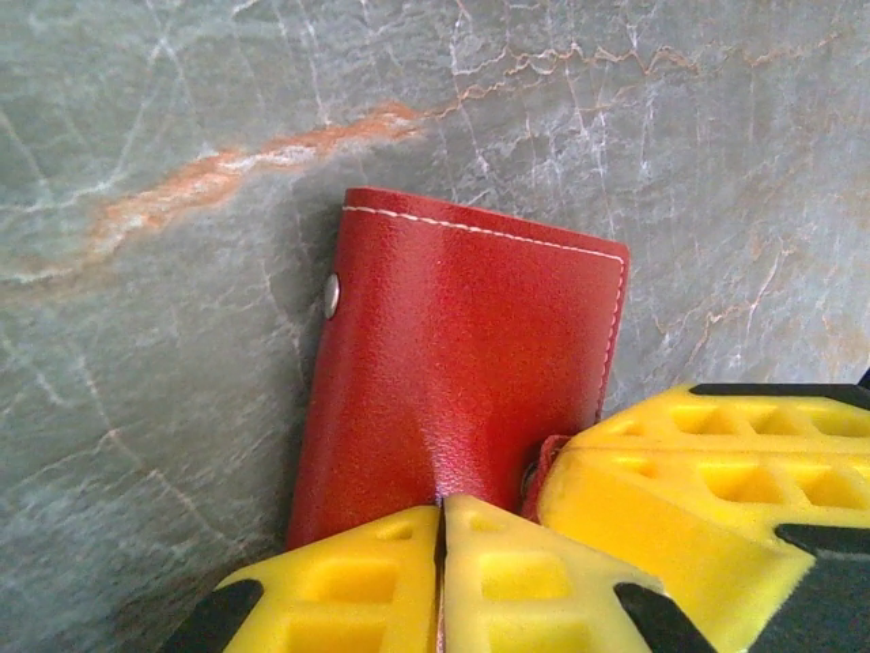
Find the depth of the card holder at (462, 366). Give it in m.
It's about 0.089 m away.
What lateral correction lines the TCP up with the card holder at (462, 366) (m)?
Just about 0.004 m to the right.
how far up or down should you move the gripper, in its own frame, to line up on the card holder at (462, 366) (m)?
It's 0.027 m up.
